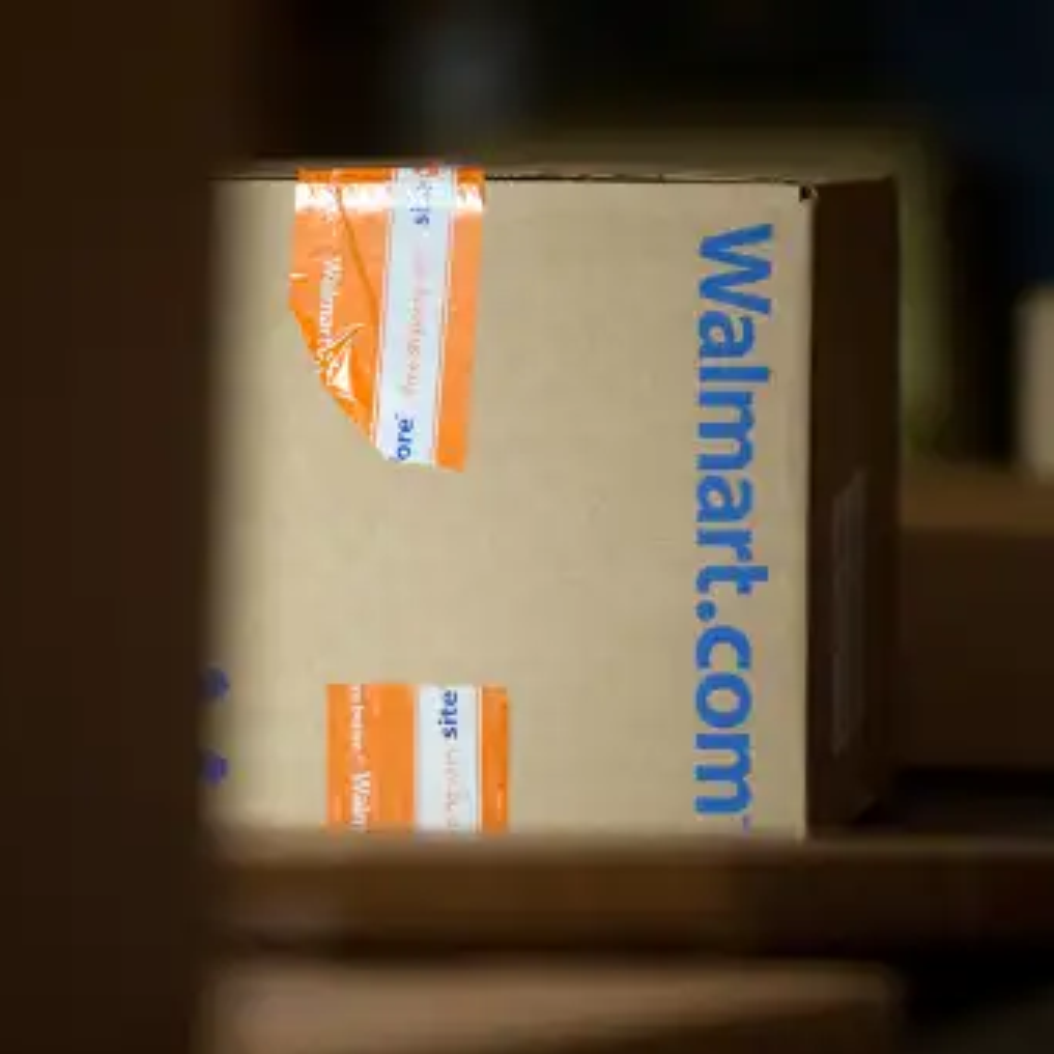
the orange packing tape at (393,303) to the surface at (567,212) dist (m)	0.08
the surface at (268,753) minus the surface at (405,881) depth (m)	0.28
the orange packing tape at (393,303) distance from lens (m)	1.88
